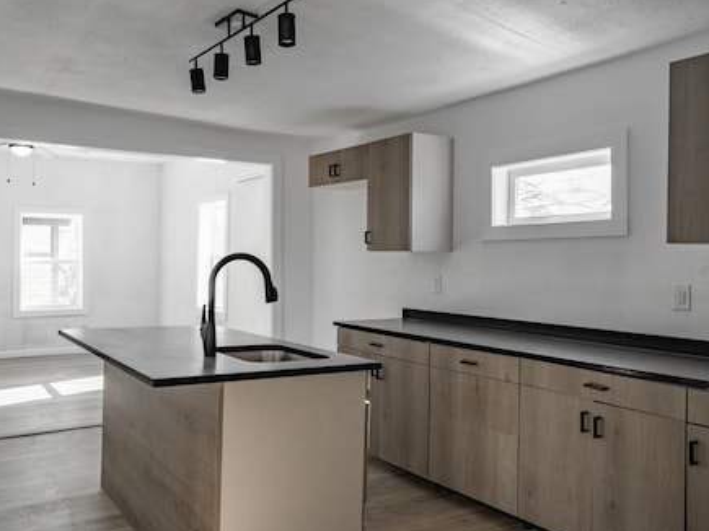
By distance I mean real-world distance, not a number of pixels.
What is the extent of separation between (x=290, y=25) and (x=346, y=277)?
10.2 feet

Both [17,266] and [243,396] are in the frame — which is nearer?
[243,396]

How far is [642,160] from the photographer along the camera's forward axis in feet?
10.8

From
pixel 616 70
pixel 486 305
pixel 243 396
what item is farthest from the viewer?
pixel 486 305

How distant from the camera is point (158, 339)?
3028 millimetres

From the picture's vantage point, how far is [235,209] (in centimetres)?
685

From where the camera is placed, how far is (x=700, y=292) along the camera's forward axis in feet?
10.0

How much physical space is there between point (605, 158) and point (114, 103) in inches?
123

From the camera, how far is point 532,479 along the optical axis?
10.0 ft

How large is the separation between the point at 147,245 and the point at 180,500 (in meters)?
6.63

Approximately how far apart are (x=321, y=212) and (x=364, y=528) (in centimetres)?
344

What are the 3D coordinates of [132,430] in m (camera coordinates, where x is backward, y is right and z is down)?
(-3.03, -1.07, 0.79)

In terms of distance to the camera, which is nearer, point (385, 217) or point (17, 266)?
point (385, 217)

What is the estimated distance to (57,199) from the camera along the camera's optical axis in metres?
8.00

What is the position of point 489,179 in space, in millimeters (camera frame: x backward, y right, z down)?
(-4091, 837, -534)

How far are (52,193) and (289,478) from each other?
269 inches

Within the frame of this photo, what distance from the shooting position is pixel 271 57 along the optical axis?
11.1 ft

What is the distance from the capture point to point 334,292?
217 inches

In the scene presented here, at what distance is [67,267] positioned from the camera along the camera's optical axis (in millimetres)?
8162

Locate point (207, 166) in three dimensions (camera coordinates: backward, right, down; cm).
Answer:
(-748, -173, -116)

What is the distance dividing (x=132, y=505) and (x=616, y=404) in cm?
219

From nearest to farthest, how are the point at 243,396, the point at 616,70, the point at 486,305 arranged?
1. the point at 243,396
2. the point at 616,70
3. the point at 486,305

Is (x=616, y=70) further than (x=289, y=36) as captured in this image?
Yes
